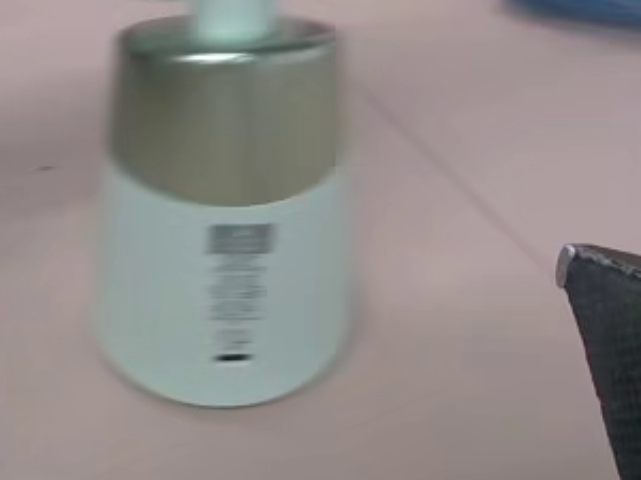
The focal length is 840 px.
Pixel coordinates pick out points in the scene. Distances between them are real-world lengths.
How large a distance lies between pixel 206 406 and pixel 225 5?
10.8cm

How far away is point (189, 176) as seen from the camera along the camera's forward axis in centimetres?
19.9

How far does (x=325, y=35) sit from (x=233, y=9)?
2.5 centimetres

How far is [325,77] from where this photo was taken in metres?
0.203

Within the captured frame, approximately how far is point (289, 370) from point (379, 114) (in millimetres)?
154

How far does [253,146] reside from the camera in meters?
0.197

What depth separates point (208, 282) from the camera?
0.210m

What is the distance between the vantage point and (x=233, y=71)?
0.615 feet

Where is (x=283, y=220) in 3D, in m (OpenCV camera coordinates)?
(-0.010, -0.005, 0.207)

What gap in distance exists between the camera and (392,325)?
0.854 feet

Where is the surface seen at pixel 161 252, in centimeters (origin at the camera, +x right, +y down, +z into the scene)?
(-4.0, 0.3, 20.9)

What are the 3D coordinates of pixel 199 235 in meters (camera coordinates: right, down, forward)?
(-0.030, -0.001, 0.205)

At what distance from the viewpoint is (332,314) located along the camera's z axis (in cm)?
23.6

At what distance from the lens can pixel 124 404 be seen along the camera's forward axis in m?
0.228

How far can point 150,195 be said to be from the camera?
0.669ft
